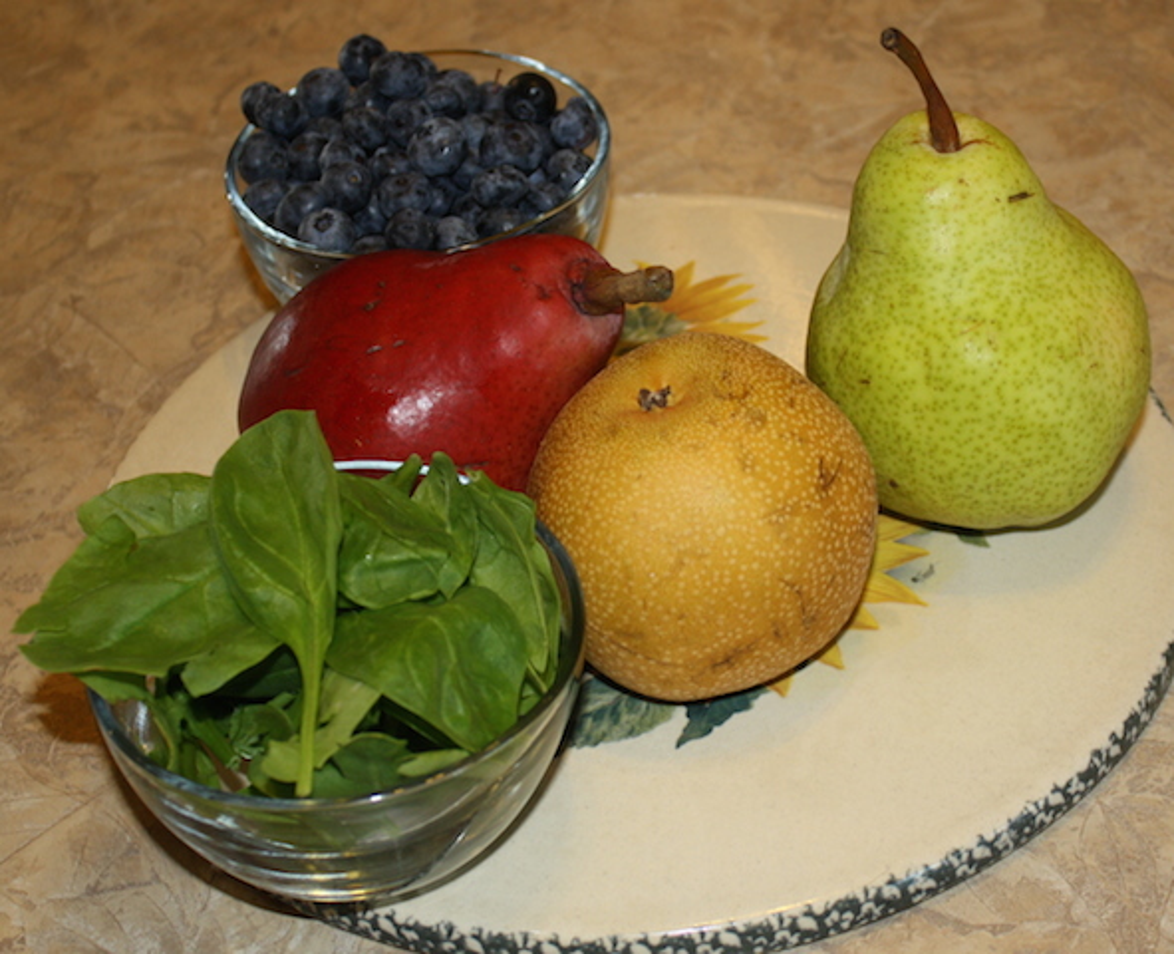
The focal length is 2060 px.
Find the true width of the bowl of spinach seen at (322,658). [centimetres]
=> 10.8 cm
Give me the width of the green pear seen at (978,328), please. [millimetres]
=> 80 mm
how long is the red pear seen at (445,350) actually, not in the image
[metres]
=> 0.108 m
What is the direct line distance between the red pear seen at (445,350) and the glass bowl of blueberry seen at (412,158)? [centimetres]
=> 9.6 cm
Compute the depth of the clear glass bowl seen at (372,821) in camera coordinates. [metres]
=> 0.405 m
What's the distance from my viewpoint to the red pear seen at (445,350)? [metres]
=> 0.504 m
